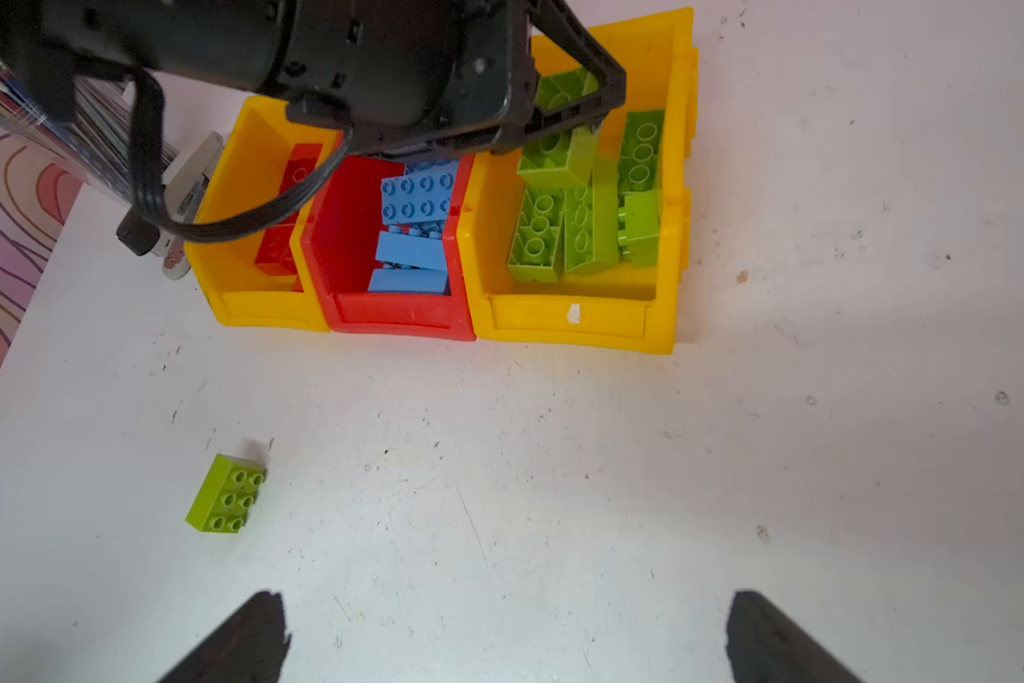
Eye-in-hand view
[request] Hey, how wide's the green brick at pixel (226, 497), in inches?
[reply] roughly 1.5 in
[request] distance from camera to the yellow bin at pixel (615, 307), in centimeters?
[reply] roughly 26.3 cm
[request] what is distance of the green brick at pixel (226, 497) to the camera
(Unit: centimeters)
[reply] roughly 34.3 cm
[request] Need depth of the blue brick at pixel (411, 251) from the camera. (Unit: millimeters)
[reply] roughly 328 mm
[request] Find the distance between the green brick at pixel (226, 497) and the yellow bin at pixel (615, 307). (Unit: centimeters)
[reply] roughly 29.7 cm
